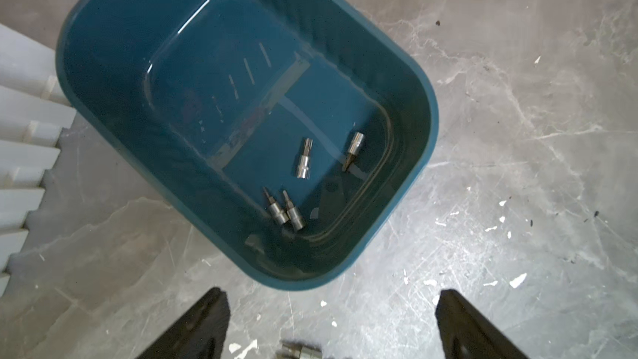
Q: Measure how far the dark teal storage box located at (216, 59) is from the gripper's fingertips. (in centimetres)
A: about 21.9 cm
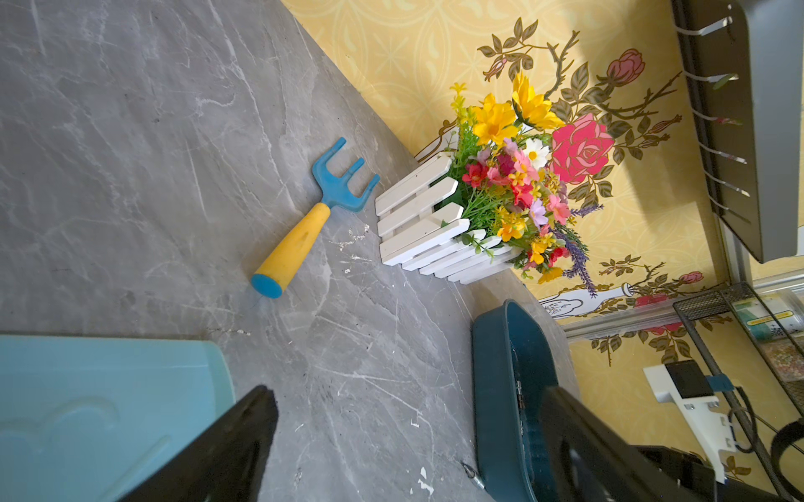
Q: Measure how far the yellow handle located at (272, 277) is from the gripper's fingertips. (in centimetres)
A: about 15.3 cm
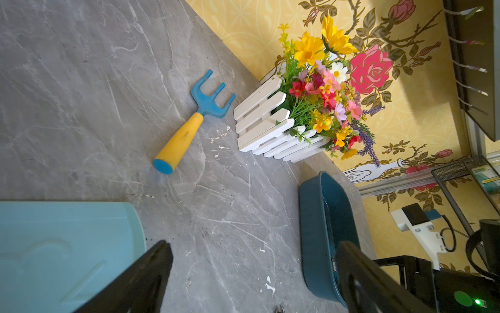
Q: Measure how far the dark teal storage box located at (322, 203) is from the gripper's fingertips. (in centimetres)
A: about 30.2 cm
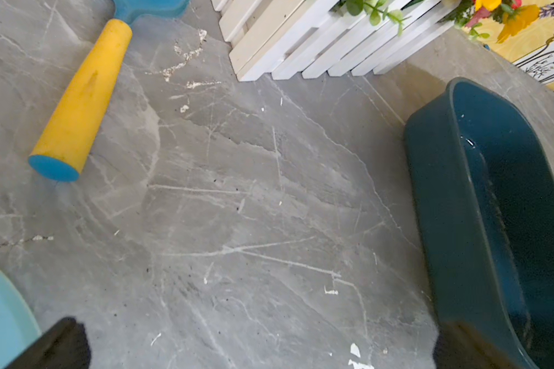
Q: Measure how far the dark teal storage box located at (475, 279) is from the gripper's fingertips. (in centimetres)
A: about 25.6 cm
